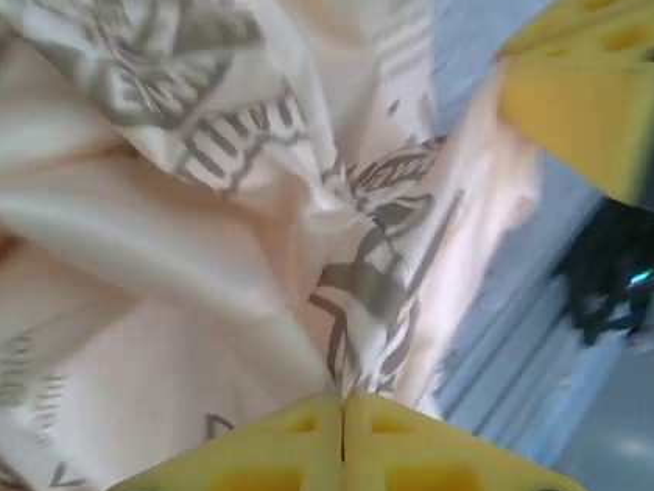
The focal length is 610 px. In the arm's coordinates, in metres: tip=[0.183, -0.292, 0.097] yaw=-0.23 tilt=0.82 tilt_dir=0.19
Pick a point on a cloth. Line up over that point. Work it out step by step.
Cloth: at (362, 293)
Going straight down, the gripper lands at: (158, 335)
Error right in the image: about 0.019 m
Error up in the image: about 0.015 m
Image right, in the arm's axes = (cos(yaw), sin(yaw)) = (cos(-0.23), sin(-0.23)) = (0.974, -0.228)
Image up, in the arm's axes = (-sin(yaw), cos(yaw)) = (0.228, 0.974)
Move = error right * image right + error up * image up = 0.019 * (0.974, -0.228) + 0.015 * (0.228, 0.974) = (0.022, 0.010) m
Goal = tip + move = (0.183, -0.292) + (0.022, 0.010) = (0.205, -0.282) m
Distance to move = sqrt(0.022^2 + 0.010^2) = 0.024 m
Lined up already (within 0.02 m)? 0.024 >= 0.02, so no
